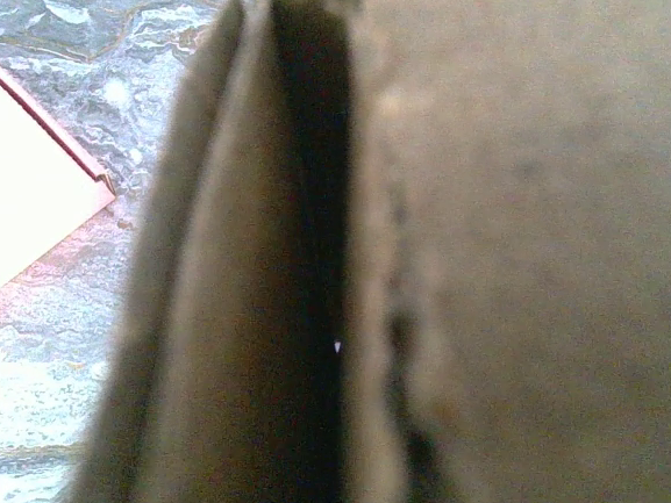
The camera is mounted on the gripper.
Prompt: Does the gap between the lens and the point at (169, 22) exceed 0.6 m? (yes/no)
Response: No

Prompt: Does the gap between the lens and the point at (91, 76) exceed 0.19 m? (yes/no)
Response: Yes

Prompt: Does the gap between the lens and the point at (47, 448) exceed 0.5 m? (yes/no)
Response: No

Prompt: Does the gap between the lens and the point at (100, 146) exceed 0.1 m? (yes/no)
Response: Yes

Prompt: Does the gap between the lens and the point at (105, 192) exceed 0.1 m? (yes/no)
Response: Yes

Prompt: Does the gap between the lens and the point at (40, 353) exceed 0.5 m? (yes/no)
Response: No

